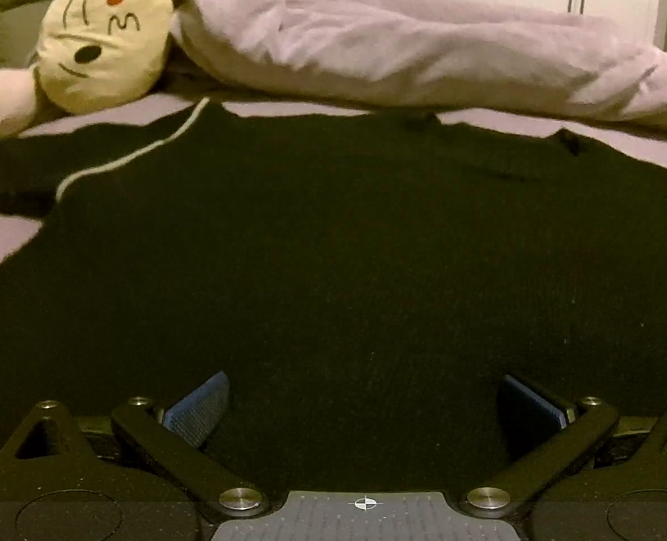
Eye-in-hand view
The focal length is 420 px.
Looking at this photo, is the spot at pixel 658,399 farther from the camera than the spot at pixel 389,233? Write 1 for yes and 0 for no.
0
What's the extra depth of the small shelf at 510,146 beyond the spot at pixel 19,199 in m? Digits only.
Small shelf not visible
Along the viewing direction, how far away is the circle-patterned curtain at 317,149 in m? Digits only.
Not in frame
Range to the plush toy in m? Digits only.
0.546
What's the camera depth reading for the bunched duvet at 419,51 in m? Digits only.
0.462
